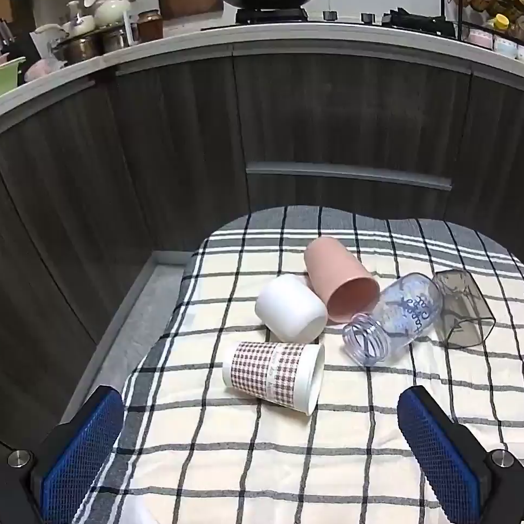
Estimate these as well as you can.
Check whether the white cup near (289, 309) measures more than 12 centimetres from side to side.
No
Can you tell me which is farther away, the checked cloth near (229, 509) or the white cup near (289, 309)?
The white cup
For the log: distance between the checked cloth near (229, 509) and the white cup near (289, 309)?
Roughly 21.7 centimetres
